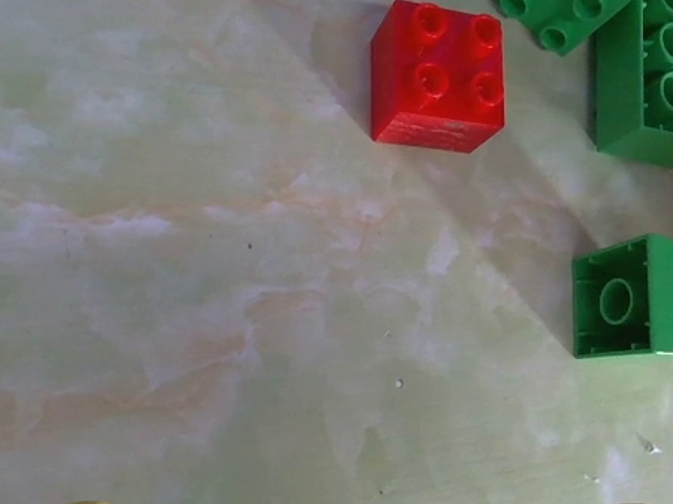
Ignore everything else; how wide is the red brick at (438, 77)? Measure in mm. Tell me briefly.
The red brick at (438, 77) has a width of 36 mm.

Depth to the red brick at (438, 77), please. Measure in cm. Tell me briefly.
The red brick at (438, 77) is at a depth of 14.8 cm.

